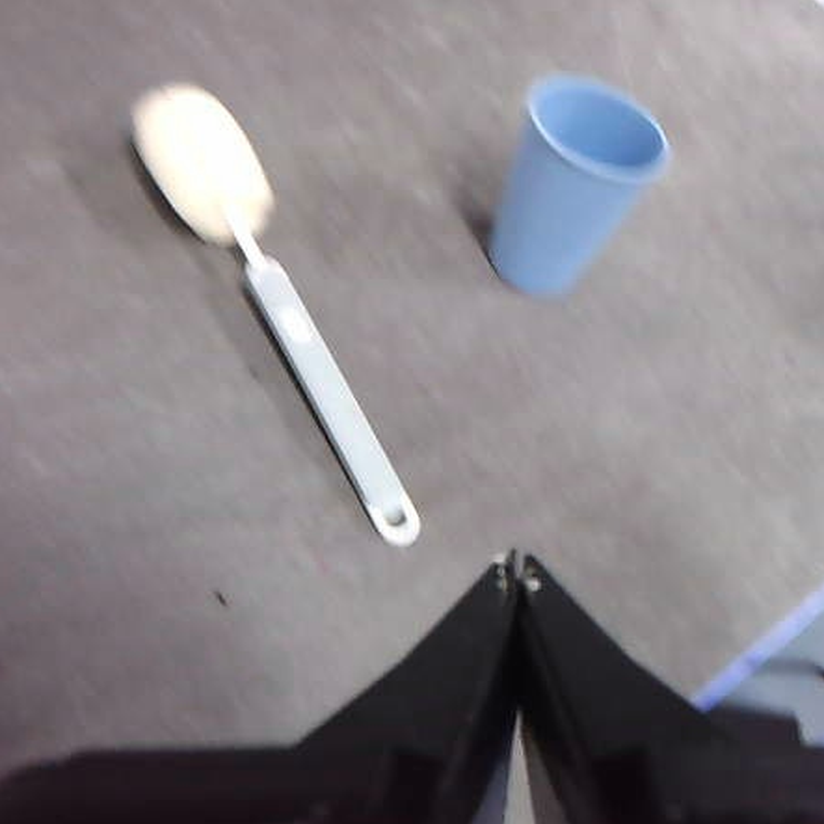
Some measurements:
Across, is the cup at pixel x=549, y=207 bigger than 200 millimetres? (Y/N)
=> N.
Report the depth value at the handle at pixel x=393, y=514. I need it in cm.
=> 38.7
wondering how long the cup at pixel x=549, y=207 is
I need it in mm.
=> 120
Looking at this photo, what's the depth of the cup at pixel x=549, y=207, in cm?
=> 46.0
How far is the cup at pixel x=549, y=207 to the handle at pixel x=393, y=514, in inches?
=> 7.5
